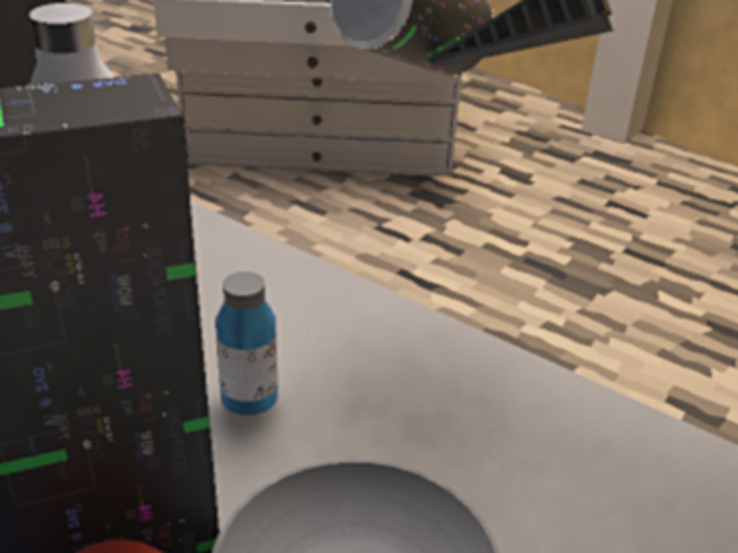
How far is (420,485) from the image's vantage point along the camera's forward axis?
0.576 m

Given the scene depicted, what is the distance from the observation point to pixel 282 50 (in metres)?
2.112

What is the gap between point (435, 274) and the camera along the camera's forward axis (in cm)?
204.9

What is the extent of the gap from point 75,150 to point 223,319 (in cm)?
27.2

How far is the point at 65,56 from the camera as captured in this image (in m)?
0.460

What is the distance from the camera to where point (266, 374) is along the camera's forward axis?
660 mm

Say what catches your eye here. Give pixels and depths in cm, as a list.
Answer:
- bottle (246,345): 63.7 cm

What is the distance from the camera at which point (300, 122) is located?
2.366m

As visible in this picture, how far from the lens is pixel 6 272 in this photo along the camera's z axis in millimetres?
397

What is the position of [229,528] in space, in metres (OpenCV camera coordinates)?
(-0.084, 0.152, 0.535)

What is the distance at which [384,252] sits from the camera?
2.118 metres

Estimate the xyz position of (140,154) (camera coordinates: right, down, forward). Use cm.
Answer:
(-9.9, -5.3, 39.1)
